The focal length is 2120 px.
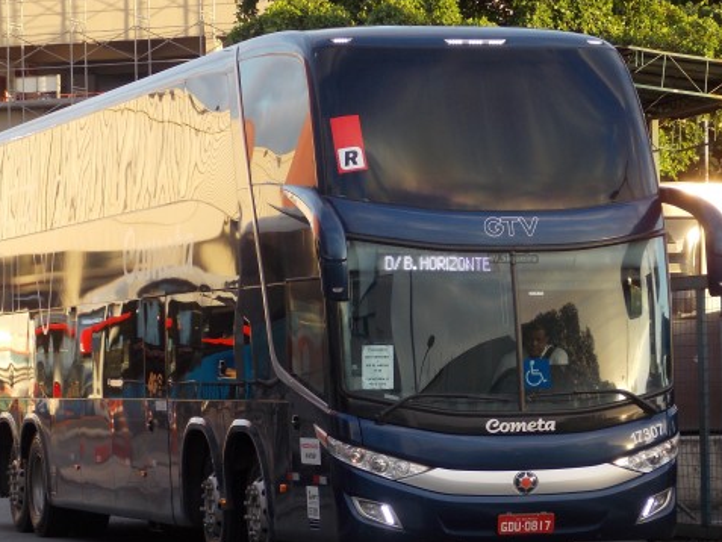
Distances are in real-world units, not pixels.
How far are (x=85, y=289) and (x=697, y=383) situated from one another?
5.80 m

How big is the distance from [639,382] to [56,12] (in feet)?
155

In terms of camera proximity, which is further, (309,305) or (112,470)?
(112,470)

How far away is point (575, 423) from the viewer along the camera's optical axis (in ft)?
46.1

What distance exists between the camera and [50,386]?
21.6 metres

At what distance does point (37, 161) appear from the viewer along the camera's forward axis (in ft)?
72.1

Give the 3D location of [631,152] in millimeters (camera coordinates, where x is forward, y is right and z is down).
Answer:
(14716, 1881, -825)

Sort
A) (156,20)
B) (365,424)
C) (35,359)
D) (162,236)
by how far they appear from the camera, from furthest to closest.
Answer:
1. (156,20)
2. (35,359)
3. (162,236)
4. (365,424)

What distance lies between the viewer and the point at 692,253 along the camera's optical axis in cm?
2668

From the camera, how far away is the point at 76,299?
804 inches

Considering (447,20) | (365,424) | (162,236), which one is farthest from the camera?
(447,20)

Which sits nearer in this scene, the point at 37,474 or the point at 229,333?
the point at 229,333

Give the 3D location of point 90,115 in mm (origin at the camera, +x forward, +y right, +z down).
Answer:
(20369, -2607, -1493)

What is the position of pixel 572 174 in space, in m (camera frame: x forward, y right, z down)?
(14.48, 1.45, -0.66)

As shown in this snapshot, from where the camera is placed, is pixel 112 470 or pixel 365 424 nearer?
pixel 365 424

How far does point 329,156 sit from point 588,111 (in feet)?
6.29

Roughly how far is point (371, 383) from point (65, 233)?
753 centimetres

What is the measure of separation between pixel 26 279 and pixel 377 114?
29.0 feet

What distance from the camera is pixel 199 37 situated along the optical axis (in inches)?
2323

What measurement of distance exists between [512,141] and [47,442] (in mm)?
8865

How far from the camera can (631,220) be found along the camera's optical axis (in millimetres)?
14466

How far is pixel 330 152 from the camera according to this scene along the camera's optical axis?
14155mm

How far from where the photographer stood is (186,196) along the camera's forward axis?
56.3ft
